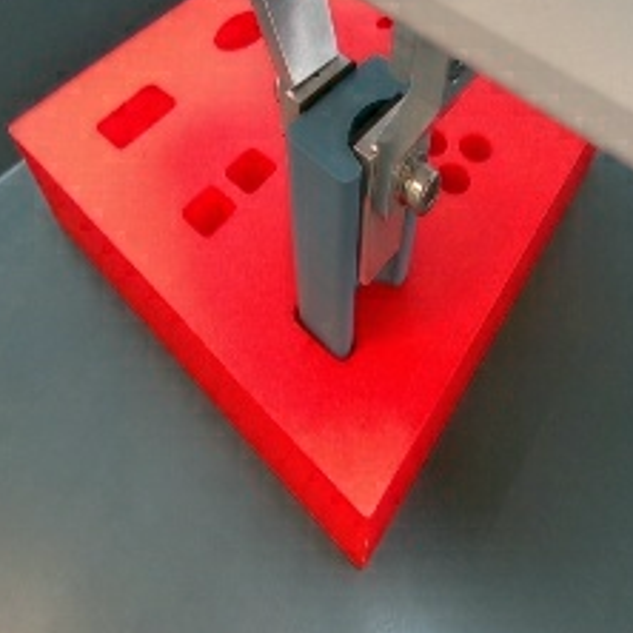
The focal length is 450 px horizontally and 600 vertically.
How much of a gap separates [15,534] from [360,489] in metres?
0.146

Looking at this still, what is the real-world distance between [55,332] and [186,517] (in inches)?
4.22

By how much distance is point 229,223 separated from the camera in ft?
0.603

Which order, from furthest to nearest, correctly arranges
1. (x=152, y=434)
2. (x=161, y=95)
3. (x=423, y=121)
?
(x=161, y=95)
(x=152, y=434)
(x=423, y=121)

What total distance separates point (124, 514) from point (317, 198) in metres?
0.130

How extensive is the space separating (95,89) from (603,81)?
0.790 feet

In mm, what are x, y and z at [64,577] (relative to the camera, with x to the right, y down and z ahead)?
(-98, 76, 172)

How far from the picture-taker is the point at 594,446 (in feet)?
0.608

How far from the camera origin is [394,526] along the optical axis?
17.5cm

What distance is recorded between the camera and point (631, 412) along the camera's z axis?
191mm

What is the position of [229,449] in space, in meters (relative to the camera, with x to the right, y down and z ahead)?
(-0.038, 0.043, 0.193)

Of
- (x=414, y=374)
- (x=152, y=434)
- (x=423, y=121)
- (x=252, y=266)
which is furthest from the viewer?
(x=152, y=434)

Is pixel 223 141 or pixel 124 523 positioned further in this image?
pixel 223 141

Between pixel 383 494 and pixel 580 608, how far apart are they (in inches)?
3.52

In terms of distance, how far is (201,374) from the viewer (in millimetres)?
189

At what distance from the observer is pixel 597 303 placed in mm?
218

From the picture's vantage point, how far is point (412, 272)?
168mm

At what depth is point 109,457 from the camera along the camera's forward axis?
0.193 m

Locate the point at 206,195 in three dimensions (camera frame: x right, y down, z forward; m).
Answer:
(-0.048, -0.040, 0.196)

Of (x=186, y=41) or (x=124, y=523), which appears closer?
(x=124, y=523)

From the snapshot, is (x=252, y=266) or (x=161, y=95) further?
(x=161, y=95)

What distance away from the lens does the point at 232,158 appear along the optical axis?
20.2 centimetres

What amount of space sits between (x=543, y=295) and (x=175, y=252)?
0.580 ft
